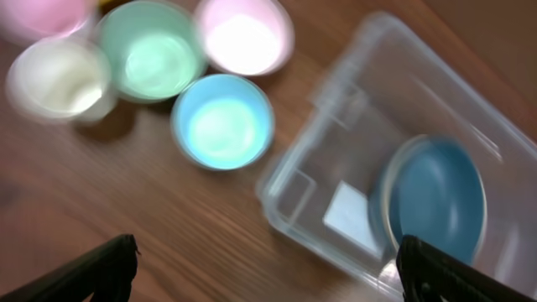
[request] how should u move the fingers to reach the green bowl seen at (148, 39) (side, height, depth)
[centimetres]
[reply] For the tool tip to get to the green bowl seen at (148, 39), move it 16.2 cm left, 4.8 cm up and 32.1 cm forward.
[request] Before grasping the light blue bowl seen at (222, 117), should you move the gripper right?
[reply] no
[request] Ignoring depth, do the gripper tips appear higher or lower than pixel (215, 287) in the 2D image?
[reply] The gripper tips are higher in the 2D image.
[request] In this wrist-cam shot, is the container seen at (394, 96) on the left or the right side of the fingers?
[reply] In the photo, the container seen at (394, 96) is found to the right of the gripper.
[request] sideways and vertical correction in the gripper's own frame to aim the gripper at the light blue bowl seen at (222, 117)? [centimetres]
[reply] Aligning the claw with the light blue bowl seen at (222, 117) in the gripper's frame takes 6.5 cm left and 5.2 cm down.
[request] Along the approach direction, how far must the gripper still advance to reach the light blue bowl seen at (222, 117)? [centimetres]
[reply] Depth-wise, along the approach, the light blue bowl seen at (222, 117) lies in front of the fingers by 29.3 cm.
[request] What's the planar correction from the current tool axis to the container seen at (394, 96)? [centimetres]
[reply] To center the container seen at (394, 96) on the tool axis, the gripper moves 19.3 cm right and 3.6 cm down.
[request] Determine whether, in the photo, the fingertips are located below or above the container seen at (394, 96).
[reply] The fingertips appear below the container seen at (394, 96) in the photo.
